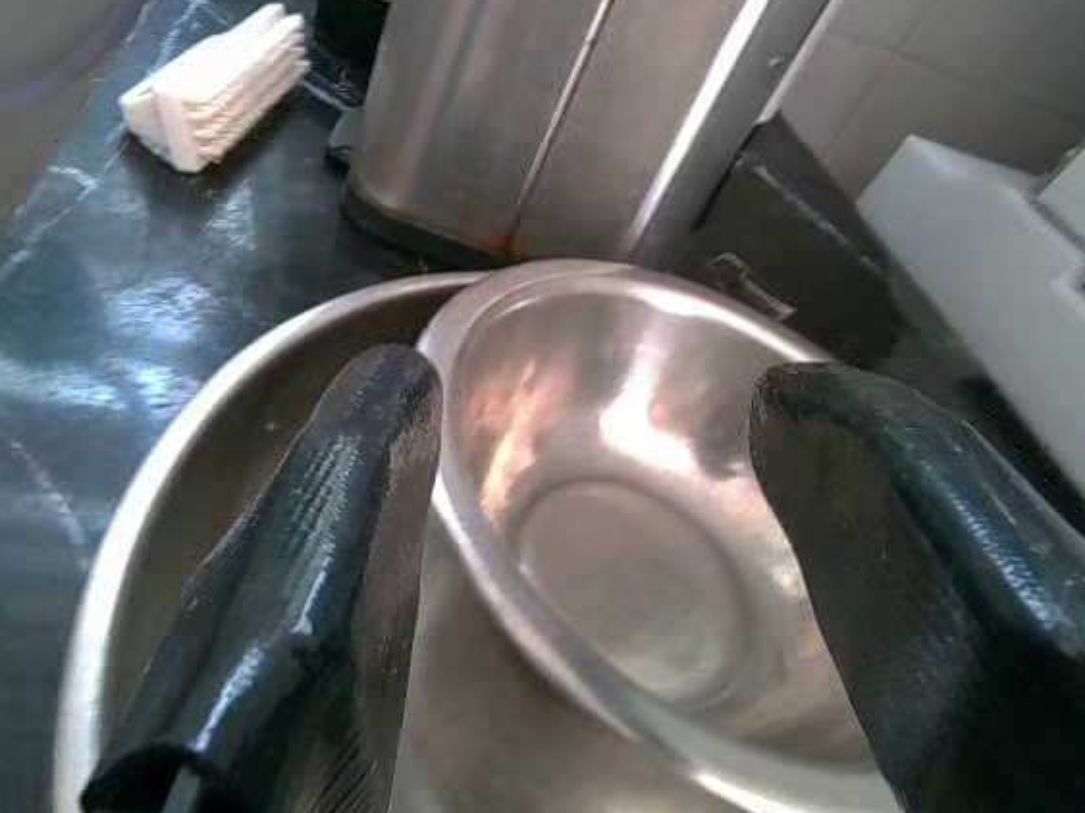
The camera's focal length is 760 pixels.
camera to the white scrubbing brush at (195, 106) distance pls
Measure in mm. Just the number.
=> 227
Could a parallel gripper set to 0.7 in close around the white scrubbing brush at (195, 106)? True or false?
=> False.
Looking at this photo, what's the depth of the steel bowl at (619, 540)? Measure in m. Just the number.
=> 0.175
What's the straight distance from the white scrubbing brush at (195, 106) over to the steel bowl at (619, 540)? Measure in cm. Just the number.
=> 17.3
